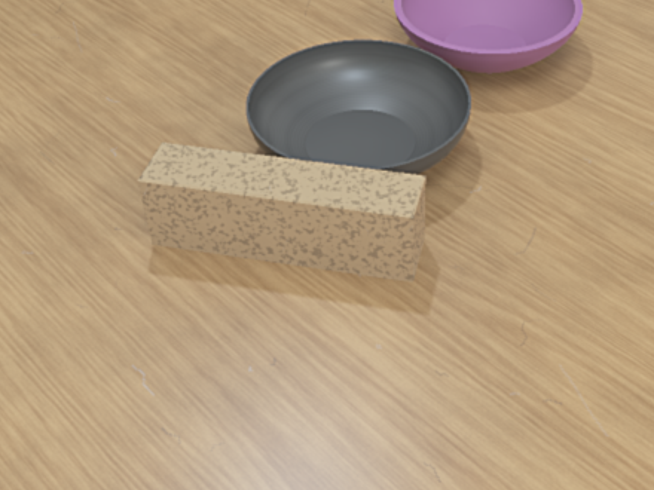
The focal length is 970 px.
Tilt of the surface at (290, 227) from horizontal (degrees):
90°
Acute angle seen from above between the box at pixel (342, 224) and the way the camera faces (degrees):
72°
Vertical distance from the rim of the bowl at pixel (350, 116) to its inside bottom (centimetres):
2.2 centimetres
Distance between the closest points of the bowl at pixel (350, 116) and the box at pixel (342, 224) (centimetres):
0.6 centimetres
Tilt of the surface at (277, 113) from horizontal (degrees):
37°
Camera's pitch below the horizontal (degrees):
44°
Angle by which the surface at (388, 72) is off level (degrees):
45°
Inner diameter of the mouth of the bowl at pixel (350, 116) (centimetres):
9.1 centimetres
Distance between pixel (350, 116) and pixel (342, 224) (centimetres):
9.8 centimetres
